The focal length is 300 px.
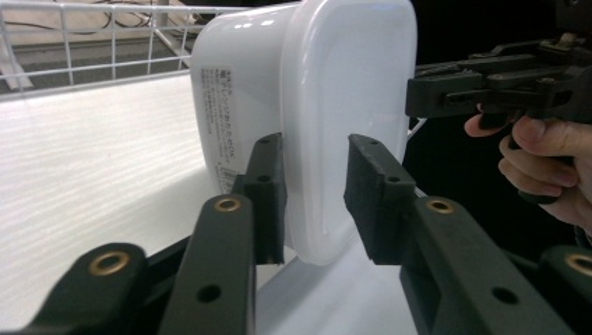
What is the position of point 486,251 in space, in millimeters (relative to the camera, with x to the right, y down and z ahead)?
(38, 17, 60)

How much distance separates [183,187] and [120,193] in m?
0.073

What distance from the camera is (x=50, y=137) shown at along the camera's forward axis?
38.1 centimetres

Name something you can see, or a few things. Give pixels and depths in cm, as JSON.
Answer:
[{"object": "white floor", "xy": [98, 161], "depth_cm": 38.5}]

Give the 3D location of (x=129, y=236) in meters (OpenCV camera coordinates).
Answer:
(-0.182, 0.075, 0.328)

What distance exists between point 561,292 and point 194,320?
68 mm

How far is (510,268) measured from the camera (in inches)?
2.19

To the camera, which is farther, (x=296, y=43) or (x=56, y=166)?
(x=56, y=166)

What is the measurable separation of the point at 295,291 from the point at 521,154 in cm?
28.0

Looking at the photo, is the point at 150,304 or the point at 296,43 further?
the point at 296,43

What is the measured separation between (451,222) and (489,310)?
0.025m

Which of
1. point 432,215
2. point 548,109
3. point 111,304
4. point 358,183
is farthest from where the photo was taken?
point 548,109

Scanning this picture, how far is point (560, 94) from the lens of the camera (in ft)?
0.559

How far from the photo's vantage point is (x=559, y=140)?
18.1 cm

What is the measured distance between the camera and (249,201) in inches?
3.05

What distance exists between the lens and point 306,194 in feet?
0.488

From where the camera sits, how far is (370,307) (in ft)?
1.315

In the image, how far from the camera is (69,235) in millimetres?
313
